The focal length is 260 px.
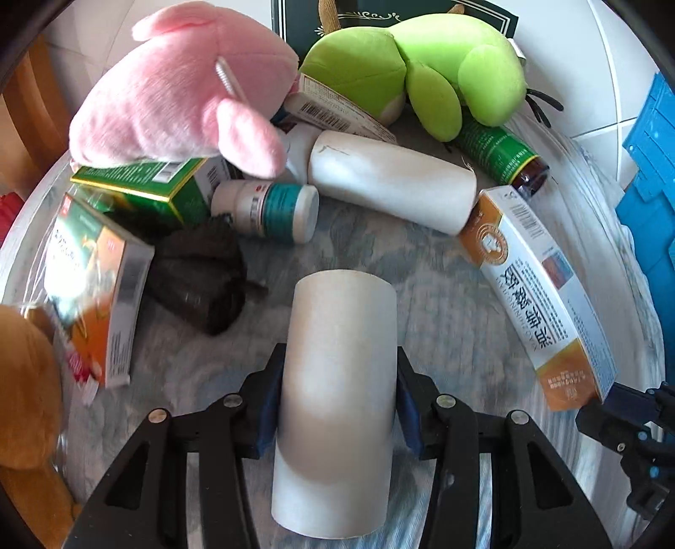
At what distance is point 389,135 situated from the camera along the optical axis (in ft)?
0.570

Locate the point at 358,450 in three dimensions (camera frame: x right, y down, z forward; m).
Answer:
(0.007, 0.050, 0.067)

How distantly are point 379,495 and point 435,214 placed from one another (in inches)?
5.15

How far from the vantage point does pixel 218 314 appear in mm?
108

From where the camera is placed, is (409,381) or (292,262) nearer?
(409,381)

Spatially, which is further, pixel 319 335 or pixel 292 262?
pixel 292 262

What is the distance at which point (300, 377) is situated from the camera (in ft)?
0.256

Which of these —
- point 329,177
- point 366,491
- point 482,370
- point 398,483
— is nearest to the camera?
point 366,491

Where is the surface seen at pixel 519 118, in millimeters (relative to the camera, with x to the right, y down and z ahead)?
(277, -251, 256)

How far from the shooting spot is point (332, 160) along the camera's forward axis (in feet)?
0.429

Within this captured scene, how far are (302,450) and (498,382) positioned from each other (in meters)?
0.095

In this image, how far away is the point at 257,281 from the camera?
0.401 feet

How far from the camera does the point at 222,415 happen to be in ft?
0.204

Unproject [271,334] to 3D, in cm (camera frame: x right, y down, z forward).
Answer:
(-2.8, 2.2, 11.0)

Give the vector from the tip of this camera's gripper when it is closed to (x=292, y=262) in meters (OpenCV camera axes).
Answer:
(-0.022, -0.046, -0.003)

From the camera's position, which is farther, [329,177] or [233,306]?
[329,177]

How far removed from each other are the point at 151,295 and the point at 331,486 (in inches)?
4.89

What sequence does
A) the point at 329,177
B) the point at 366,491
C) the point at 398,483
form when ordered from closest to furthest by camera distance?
the point at 366,491 < the point at 398,483 < the point at 329,177

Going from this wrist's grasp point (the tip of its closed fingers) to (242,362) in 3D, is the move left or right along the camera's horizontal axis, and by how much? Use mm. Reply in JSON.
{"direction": "left", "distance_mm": 40}

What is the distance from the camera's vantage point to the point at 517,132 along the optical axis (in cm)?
22.6

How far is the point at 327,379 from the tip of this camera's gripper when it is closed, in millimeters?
56

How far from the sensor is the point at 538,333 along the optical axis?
10.3cm

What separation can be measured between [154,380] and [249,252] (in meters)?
0.083

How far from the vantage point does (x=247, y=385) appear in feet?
0.260

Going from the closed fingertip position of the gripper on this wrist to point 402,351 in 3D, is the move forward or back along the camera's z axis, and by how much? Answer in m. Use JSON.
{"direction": "back", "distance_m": 0.027}

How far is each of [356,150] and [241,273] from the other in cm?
8.8
